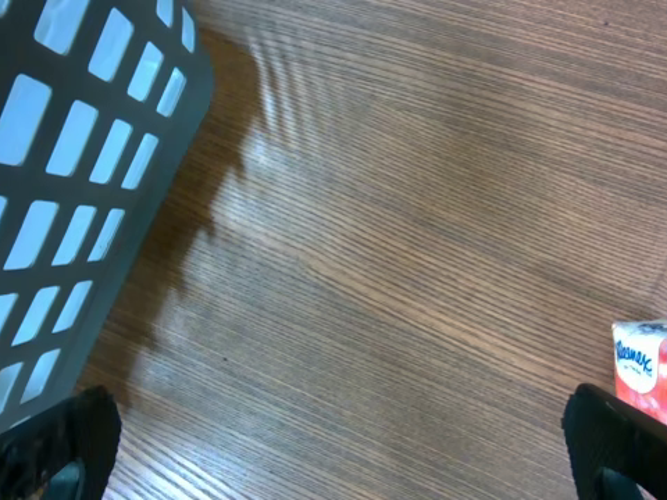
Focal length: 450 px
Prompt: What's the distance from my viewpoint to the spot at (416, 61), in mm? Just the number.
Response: 234

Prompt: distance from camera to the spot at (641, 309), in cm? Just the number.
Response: 21.0

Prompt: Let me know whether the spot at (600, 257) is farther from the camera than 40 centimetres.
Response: No.

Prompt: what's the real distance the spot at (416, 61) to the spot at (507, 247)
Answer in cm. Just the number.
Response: 10.7

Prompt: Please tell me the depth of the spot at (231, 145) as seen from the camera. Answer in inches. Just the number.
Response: 9.9

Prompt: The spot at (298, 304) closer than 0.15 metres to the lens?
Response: No.

